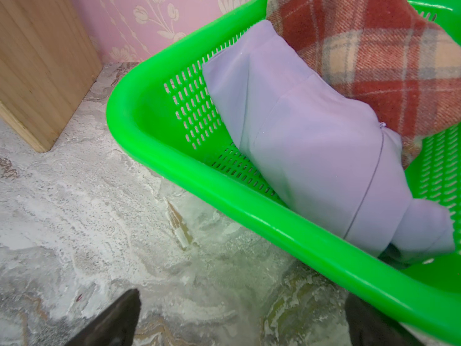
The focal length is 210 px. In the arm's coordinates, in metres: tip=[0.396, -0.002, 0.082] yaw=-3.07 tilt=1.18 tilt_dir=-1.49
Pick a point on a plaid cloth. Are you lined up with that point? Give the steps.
Plaid cloth: pixel (386, 57)
Going straight down, the gripper lands at: (241, 328)
Offset right in the picture ≈ 0.125 m
Offset up in the picture ≈ 0.169 m
Picture right, in the arm's axes = (cos(yaw), sin(yaw)) = (cos(-3.07), sin(-3.07)) = (-0.997, -0.072)
Picture up, in the arm's axes = (-sin(yaw), cos(yaw)) = (0.072, -0.997)
Move = offset right × picture right + offset up × picture up = 0.125 × (-0.997, -0.072) + 0.169 × (0.072, -0.997) = (-0.112, -0.177) m
Goal = tip + move = (0.396, -0.002) + (-0.112, -0.177) = (0.284, -0.179) m
Length of the move = √((-0.112)² + (-0.177)²) = 0.209 m
Lined up (within 0.02 m)? 0.209 ≥ 0.02, so no
